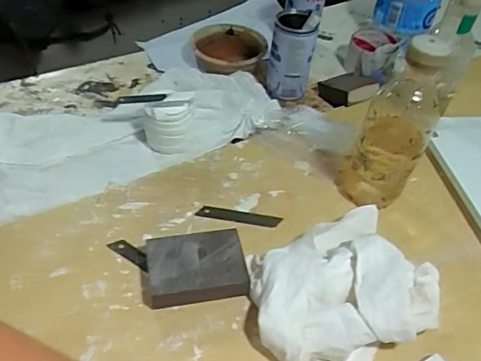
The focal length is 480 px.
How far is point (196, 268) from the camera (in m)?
0.478
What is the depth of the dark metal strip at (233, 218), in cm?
56.4
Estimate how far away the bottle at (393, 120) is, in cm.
53.0
